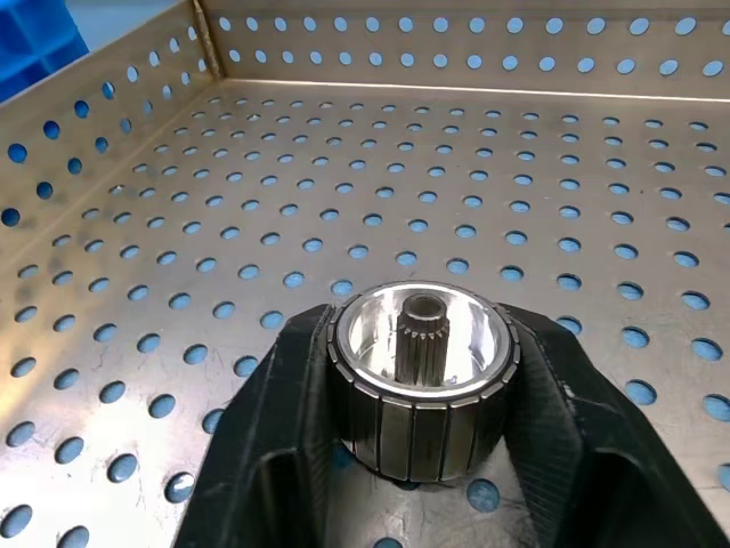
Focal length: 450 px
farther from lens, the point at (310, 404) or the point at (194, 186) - the point at (194, 186)
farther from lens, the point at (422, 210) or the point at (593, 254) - the point at (422, 210)
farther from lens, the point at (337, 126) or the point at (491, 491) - the point at (337, 126)
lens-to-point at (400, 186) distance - 16.8 cm
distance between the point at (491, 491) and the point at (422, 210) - 9.5 cm
